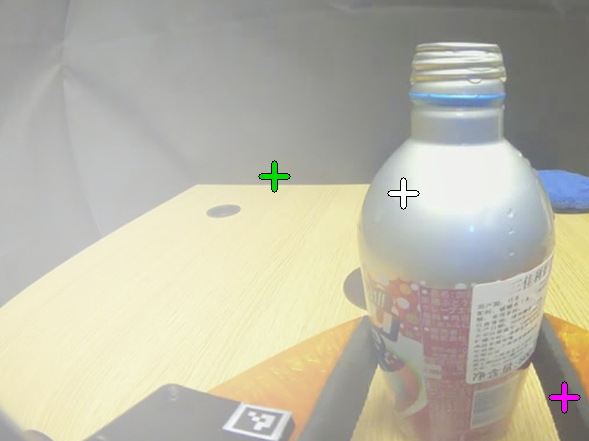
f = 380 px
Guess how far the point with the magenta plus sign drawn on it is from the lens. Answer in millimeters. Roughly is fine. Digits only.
73
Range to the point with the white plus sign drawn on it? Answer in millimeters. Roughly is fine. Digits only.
86
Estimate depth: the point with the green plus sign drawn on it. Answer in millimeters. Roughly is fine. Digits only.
652
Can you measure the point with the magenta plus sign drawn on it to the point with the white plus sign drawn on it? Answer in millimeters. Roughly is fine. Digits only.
80
